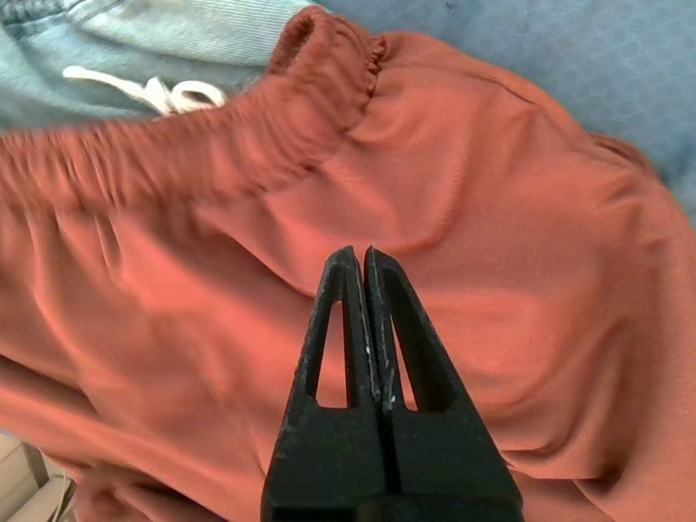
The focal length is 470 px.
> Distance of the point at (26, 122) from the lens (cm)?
24.0 centimetres or so.
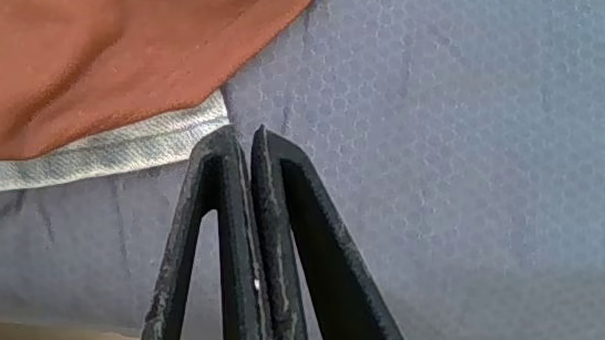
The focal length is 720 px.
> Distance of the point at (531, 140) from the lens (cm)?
38.9 centimetres or so.
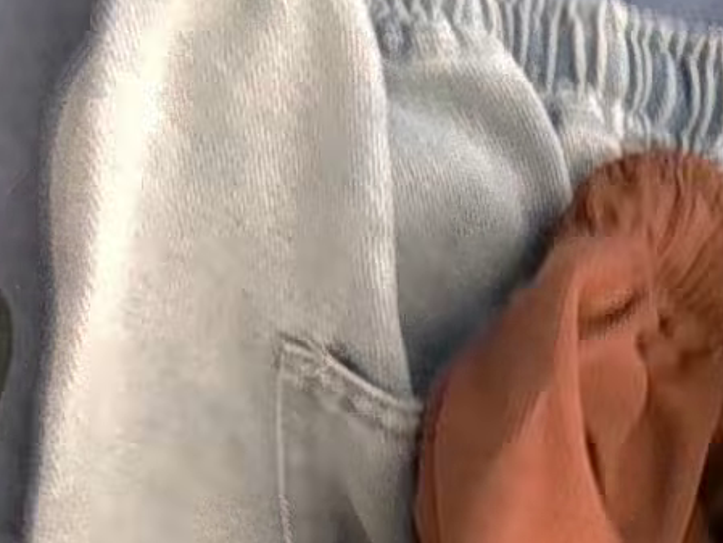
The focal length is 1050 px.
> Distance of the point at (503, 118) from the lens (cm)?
27.6 centimetres or so.
